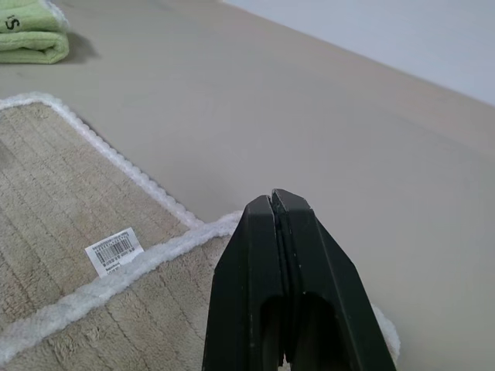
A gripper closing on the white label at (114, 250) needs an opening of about 3cm.
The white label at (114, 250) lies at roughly 17cm from the camera.
